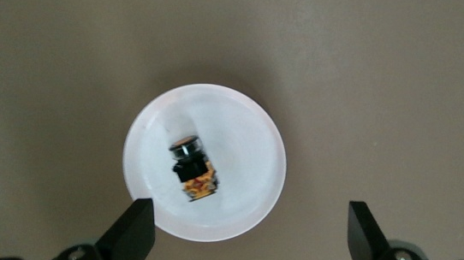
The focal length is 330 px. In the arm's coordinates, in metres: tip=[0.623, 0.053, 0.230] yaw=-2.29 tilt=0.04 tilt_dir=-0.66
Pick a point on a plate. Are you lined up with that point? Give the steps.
Plate: pixel (257, 130)
Going straight down, the gripper lands at: (265, 127)
Error right in the picture ≈ -0.009 m
Error up in the picture ≈ -0.003 m
Picture right, in the arm's axes = (cos(yaw), sin(yaw)) = (cos(-2.29), sin(-2.29)) = (-0.659, -0.752)
Picture up, in the arm's axes = (-sin(yaw), cos(yaw)) = (0.752, -0.659)
Move = error right · picture right + error up · picture up = -0.009 · (-0.659, -0.752) + (-0.003) · (0.752, -0.659) = (0.004, 0.009) m
Goal = tip + move = (0.623, 0.053) + (0.004, 0.009) = (0.627, 0.062) m
Distance to move = √(0.004² + 0.009²) = 0.010 m
Lined up (within 0.02 m)? 0.010 < 0.02, so yes
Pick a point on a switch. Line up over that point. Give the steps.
Switch: pixel (193, 168)
Going straight down, the gripper lands at: (265, 127)
Error right in the picture ≈ -0.079 m
Error up in the picture ≈ -0.042 m
Picture right, in the arm's axes = (cos(yaw), sin(yaw)) = (cos(-2.29), sin(-2.29)) = (-0.659, -0.752)
Picture up, in the arm's axes = (-sin(yaw), cos(yaw)) = (0.752, -0.659)
Move = error right · picture right + error up · picture up = -0.079 · (-0.659, -0.752) + (-0.042) · (0.752, -0.659) = (0.020, 0.087) m
Goal = tip + move = (0.623, 0.053) + (0.020, 0.087) = (0.643, 0.140) m
Distance to move = √(0.020² + 0.087²) = 0.089 m
Lined up before the move (within 0.02 m)? 0.089 ≥ 0.02, so no
